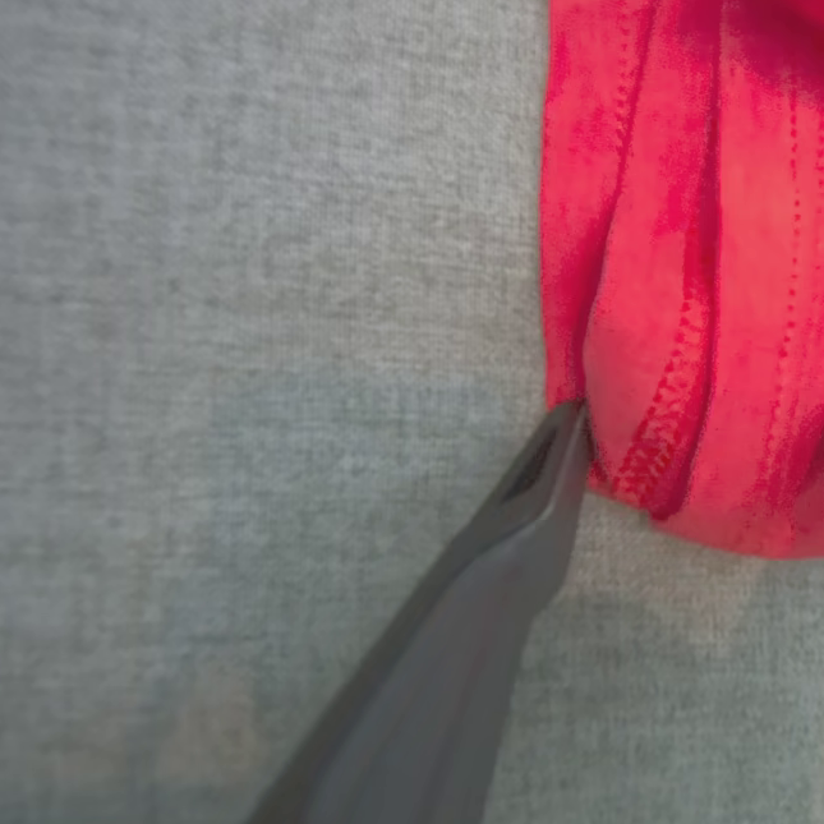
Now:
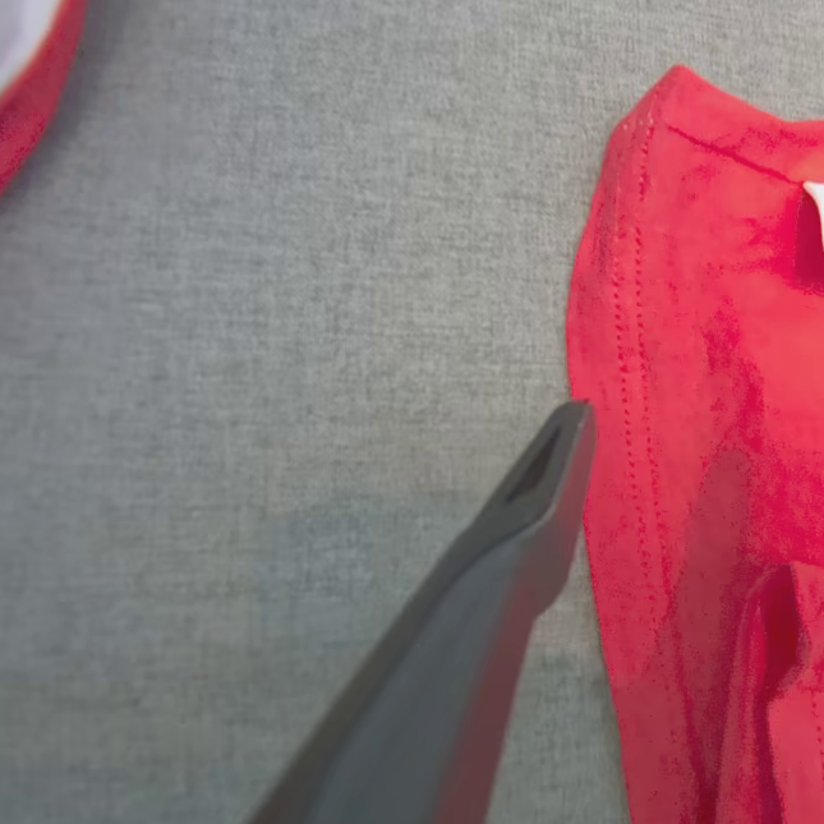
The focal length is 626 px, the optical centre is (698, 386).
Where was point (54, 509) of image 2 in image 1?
out of view
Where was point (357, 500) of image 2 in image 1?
[245, 427]
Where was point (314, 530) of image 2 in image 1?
[179, 469]
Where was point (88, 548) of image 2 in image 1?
out of view
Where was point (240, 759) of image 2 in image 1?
[75, 790]
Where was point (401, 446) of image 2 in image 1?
[315, 350]
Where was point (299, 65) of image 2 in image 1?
out of view
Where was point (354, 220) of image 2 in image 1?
out of view
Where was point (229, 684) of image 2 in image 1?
[54, 685]
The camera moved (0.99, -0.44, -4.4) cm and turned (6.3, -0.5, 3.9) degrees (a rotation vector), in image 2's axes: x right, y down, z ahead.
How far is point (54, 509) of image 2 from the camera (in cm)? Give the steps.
In image 1: out of view, so can't triangulate
Estimated depth ≈ 11.0 cm
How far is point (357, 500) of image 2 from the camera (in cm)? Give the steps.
In image 1: (245, 427)
Lens distortion: too large to triangulate
Estimated depth ≈ 12.6 cm
